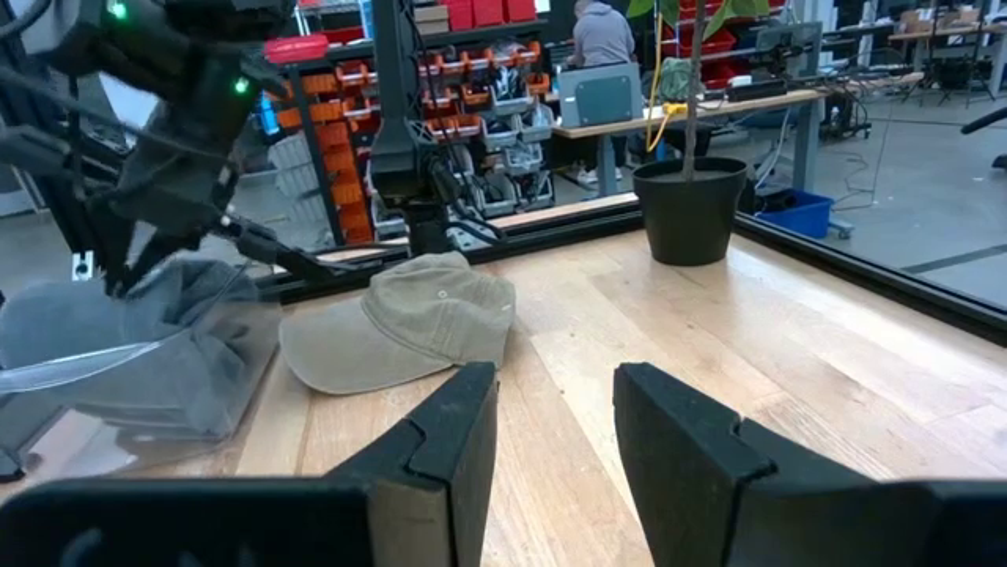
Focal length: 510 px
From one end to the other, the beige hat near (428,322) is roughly 20.1 centimetres.
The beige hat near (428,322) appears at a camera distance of 42.8 centimetres.
